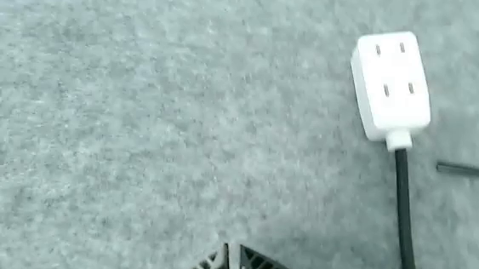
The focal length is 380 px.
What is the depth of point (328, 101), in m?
0.166
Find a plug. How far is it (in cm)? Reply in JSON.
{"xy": [392, 93], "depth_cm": 15.3}
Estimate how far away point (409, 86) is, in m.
0.155
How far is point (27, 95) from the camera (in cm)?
16.5
